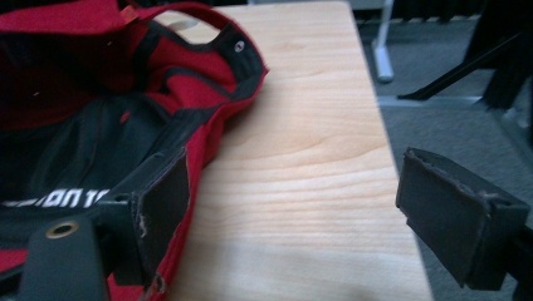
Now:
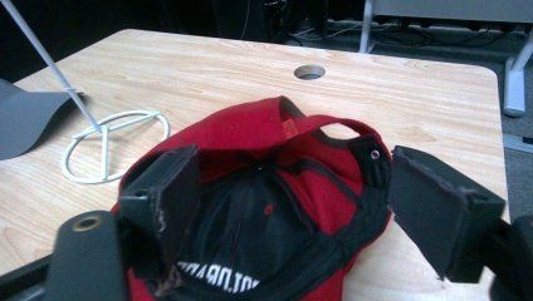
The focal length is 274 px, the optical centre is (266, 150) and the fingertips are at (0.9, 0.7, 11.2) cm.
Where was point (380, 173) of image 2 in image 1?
[248, 64]
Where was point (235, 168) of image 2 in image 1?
[85, 101]
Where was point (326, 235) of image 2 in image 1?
[189, 109]
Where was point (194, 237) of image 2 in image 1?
[32, 170]
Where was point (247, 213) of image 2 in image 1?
[102, 133]
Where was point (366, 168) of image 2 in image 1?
[235, 64]
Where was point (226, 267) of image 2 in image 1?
[74, 189]
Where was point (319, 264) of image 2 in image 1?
[179, 133]
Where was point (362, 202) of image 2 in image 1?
[234, 93]
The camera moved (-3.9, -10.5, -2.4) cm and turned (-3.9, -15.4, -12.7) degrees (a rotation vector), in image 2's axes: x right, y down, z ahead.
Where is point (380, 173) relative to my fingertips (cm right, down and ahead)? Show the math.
In image 1: (248, 64)
Lens distortion: small
With the camera's turn undone = (248, 64) rotated by (3.9, 15.4, 12.7) degrees = (345, 47)
Disparity in y = 47 - 173 = -126 px
Pixels from centre = 47 - 150 = -103 px
Depth = (focal length · move down - pixels from centre · move ahead) / disparity = (274 · (-10.5) - (-103) · (-2.4)) / (-126) = (-2877 - 247.2) / (-126) = -3124.2 / (-126) = 24.8 cm
Right of the camera = (x - centre x) · depth / focal length = (380 - 266) · 24.8 / 274 = 10.3 cm
Down from the camera = (y - centre y) · depth / focal length = (173 - 150) · 24.8 / 274 = 2.1 cm
From the fingertips = (right, down, depth) - fingertips = (10.3, 2.1, 24.8) - (0.9, 0.7, 11.2) = (9.4, 1.4, 13.6) cm
Between the fingers? no
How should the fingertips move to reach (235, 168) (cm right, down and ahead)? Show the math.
In image 1: (85, 101)
Lens distortion: small
With the camera's turn undone = (85, 101) rotated by (3.9, 15.4, 12.7) degrees = (189, 61)
Disparity in y = 61 - 168 = -107 px
Pixels from centre = 61 - 150 = -89 px
Depth = (focal length · move down - pixels from centre · move ahead) / disparity = (274 · (-10.5) - (-89) · (-2.4)) / (-107) = (-2877 - 213.6) / (-107) = -3090.6 / (-107) = 28.9 cm
Right of the camera = (x - centre x) · depth / focal length = (235 - 266) · 28.9 / 274 = -3.3 cm
Down from the camera = (y - centre y) · depth / focal length = (168 - 150) · 28.9 / 274 = 1.9 cm
From the fingertips = (right, down, depth) - fingertips = (-3.3, 1.9, 28.9) - (0.9, 0.7, 11.2) = (-4.2, 1.2, 17.7) cm
Between the fingers? no
